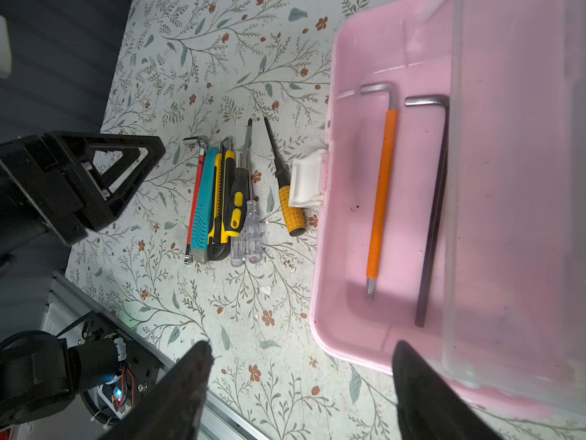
If someone blew on the black hex key at pixel (434, 213) from the side facing the middle of the photo, which way would it drift in the image, left or right?
Right
Bucketing x into two bins where bin 0 is the right half, which does the black hex key at pixel (434, 213) fall in, column 1 or column 0?
Column 0
